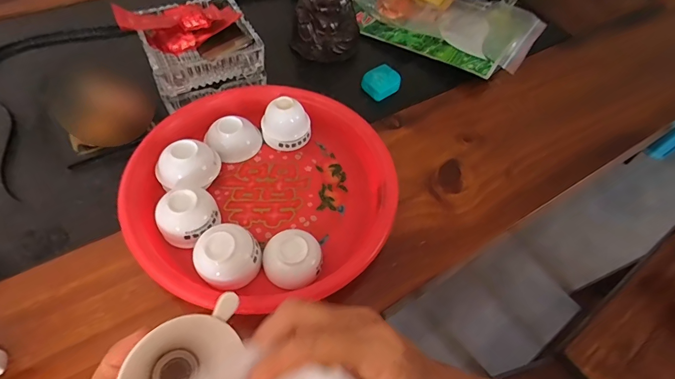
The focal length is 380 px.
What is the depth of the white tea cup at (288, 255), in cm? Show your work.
Edge pixels: (292, 228), (292, 290)
Actual size ≈ 5.4 cm
Apparent size = 290 - 228 = 62 px
Depth = focal length * actual size / apparent size = 380 * 5.4 / 62 = 33.1 cm
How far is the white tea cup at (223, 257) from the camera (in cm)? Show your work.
Edge pixels: (192, 257), (262, 257)
Actual size ≈ 6.0 cm
Apparent size = 262 - 192 = 70 px
Depth = focal length * actual size / apparent size = 380 * 6.0 / 70 = 32.6 cm
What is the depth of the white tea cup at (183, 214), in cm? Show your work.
Edge pixels: (154, 218), (221, 218)
Actual size ≈ 6.1 cm
Apparent size = 221 - 154 = 67 px
Depth = focal length * actual size / apparent size = 380 * 6.1 / 67 = 34.6 cm
